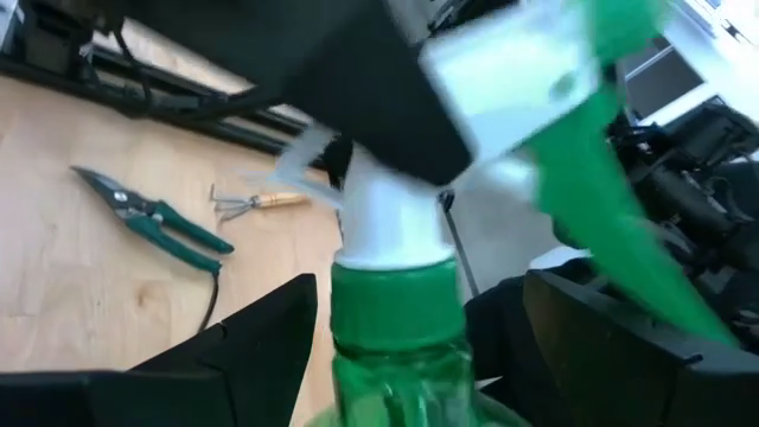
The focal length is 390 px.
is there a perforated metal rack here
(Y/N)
N
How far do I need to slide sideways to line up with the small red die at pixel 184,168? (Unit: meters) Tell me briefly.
I'd need a view that shows the small red die, and this one doesn't.
